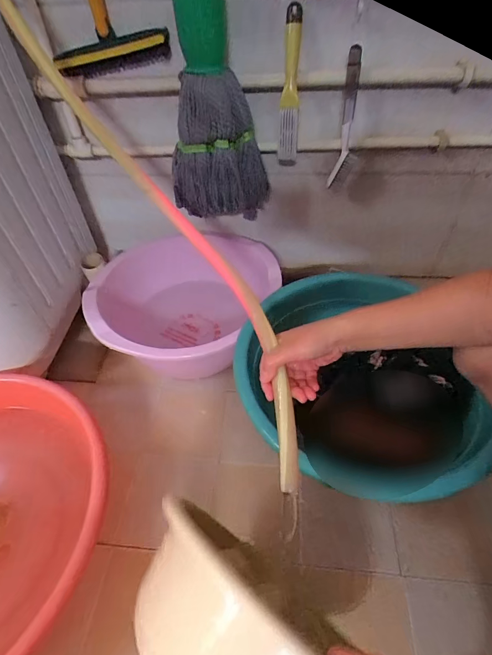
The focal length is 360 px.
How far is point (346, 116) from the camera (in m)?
0.67
